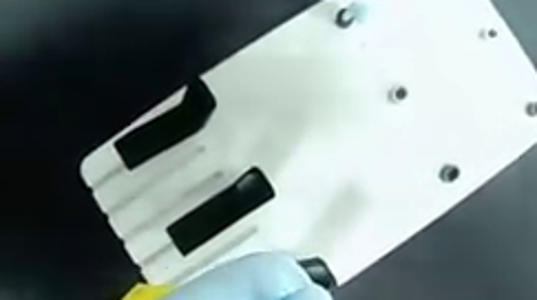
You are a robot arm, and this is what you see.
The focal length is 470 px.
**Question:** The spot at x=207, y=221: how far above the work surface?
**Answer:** About 3.1 cm.

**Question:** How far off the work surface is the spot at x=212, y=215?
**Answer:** About 3.0 cm.

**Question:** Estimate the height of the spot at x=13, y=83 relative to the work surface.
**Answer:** About 0.0 cm.

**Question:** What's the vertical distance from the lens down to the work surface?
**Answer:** About 30.0 cm.

